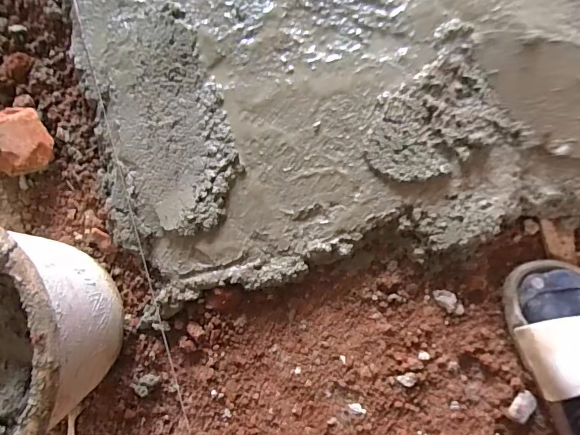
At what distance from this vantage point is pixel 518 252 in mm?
502

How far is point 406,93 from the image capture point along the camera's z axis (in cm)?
46.3

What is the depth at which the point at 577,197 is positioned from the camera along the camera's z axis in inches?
17.80

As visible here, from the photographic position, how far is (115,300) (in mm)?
489

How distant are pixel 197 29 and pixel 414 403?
1.612 ft

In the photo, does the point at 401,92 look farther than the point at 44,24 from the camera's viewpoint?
No

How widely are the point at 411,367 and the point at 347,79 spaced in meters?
0.329

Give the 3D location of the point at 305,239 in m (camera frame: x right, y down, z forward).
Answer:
(0.016, 0.025, 0.476)

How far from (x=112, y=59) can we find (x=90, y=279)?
9.95 inches

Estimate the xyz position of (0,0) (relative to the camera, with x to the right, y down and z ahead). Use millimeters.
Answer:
(-377, -281, 548)

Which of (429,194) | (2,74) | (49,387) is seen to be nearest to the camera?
(49,387)

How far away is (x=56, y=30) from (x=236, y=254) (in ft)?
1.237

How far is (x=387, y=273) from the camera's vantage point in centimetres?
49.6

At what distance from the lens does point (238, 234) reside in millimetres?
475

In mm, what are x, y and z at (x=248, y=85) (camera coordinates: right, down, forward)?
(-47, -146, 480)

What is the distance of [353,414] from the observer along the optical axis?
489mm

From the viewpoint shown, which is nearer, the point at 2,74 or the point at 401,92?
the point at 401,92

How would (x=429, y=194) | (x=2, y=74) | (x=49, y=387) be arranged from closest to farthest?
(x=49, y=387)
(x=429, y=194)
(x=2, y=74)

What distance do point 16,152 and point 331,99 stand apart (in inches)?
14.92

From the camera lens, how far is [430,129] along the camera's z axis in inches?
18.06

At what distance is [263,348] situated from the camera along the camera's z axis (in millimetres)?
502

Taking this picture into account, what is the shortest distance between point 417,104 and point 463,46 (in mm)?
75
